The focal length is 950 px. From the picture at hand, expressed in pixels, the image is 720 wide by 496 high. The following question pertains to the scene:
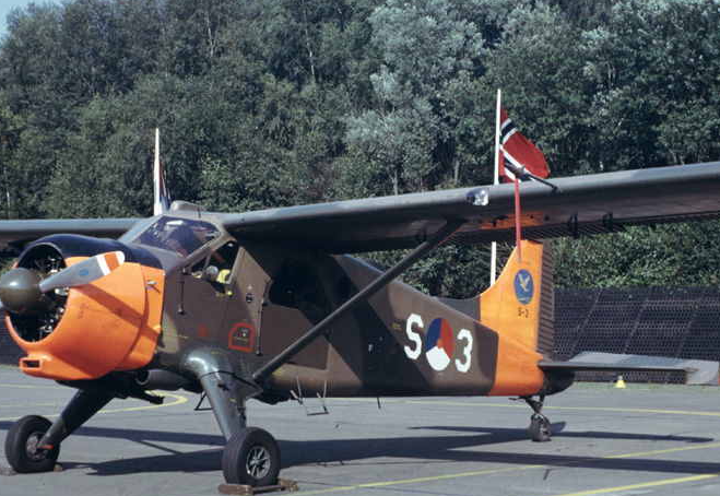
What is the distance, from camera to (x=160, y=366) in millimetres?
9833

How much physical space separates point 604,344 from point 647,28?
70.8 feet

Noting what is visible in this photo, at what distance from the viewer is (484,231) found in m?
11.4

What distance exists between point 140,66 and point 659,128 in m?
48.9

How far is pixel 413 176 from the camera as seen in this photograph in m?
52.6

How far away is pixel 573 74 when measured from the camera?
50534 mm

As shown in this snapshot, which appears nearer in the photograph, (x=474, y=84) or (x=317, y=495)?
(x=317, y=495)

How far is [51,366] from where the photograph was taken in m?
9.07

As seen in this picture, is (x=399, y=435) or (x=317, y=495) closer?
(x=317, y=495)

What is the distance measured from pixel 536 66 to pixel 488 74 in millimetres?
2993

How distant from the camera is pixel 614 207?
33.8ft

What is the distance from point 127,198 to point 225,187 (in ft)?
20.1

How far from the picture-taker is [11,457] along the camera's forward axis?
10.6m

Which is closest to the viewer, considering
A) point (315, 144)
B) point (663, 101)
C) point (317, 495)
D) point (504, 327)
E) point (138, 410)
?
point (317, 495)

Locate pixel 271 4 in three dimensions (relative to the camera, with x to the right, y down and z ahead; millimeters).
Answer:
(-7272, -19977, 79707)

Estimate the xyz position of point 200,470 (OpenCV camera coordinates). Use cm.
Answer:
(-187, 261, 1111)

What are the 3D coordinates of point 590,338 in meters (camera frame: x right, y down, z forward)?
(7.48, 2.92, 30.75)

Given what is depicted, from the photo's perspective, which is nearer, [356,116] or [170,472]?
[170,472]

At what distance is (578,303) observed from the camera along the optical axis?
32538 mm

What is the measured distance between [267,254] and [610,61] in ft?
135

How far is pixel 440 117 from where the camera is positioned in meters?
54.1

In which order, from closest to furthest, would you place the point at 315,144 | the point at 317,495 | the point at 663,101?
the point at 317,495, the point at 663,101, the point at 315,144

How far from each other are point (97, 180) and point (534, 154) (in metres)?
50.1
